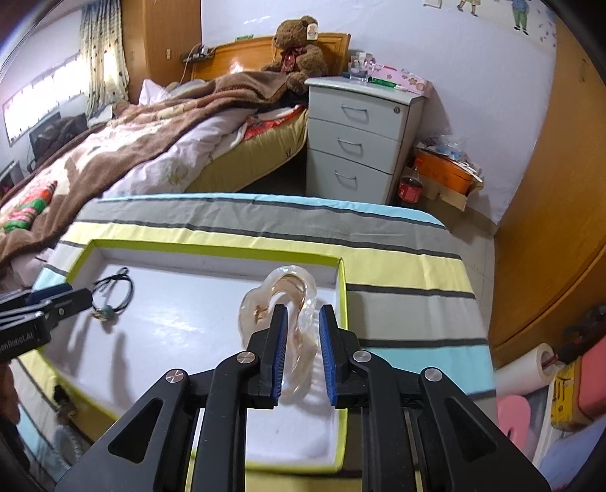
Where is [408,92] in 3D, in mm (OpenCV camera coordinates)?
(437, -665, 711)

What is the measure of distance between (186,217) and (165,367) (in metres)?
0.177

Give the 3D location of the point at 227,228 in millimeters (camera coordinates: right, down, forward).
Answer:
(-81, -28, 244)

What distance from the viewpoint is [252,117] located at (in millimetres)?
759

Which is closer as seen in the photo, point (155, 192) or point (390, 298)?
point (390, 298)

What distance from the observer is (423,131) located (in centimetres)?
93.5

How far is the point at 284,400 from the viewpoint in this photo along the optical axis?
13.5 centimetres

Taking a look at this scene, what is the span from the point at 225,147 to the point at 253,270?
2.048 feet

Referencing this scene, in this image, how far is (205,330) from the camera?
165 millimetres

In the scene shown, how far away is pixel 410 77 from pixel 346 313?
1071 mm

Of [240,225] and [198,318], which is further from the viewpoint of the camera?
[240,225]

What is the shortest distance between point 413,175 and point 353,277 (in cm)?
87.6

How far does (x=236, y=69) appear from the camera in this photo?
1232 millimetres

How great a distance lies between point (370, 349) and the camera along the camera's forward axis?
0.162 metres

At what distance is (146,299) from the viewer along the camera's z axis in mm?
178

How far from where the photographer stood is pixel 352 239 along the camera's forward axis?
0.237 m

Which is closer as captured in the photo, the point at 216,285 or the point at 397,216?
the point at 216,285

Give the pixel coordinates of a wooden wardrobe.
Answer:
(548, 226)

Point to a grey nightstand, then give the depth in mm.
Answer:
[360,139], 766 mm
